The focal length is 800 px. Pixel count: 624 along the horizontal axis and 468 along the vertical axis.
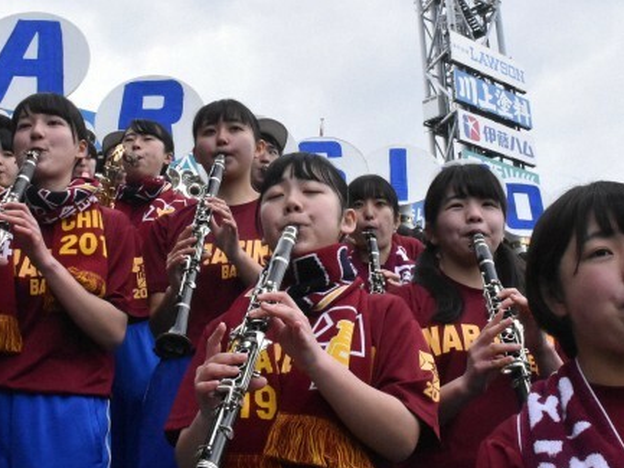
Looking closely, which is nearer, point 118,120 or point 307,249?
point 307,249

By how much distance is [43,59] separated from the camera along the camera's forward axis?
6.57m

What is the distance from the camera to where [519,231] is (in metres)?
12.7

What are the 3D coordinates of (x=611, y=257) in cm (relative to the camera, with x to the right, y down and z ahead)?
(68, 5, 180)

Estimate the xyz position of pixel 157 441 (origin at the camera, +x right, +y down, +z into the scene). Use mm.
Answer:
(-697, 937, 3683)

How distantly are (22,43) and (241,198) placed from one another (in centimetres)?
337

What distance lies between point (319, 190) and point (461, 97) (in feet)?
84.8

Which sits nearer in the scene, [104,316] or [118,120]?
[104,316]

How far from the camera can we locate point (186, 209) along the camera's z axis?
414cm

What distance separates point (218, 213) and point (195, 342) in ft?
2.19

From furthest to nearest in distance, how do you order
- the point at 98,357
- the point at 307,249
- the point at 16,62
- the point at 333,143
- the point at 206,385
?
the point at 333,143 → the point at 16,62 → the point at 98,357 → the point at 307,249 → the point at 206,385

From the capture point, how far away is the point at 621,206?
183 centimetres

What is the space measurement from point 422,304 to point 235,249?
2.83 ft

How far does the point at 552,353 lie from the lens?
3.09 meters

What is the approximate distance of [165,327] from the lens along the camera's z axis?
3.73 meters

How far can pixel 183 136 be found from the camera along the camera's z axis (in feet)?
23.3

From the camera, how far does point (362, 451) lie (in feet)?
7.73

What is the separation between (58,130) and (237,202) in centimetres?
98

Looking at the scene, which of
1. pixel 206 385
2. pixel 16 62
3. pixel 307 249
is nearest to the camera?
pixel 206 385

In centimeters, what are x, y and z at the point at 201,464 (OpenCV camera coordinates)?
(-28, 58, 205)

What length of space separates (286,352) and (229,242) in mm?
1221

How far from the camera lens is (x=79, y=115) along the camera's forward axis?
12.9 ft

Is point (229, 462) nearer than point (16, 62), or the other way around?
point (229, 462)
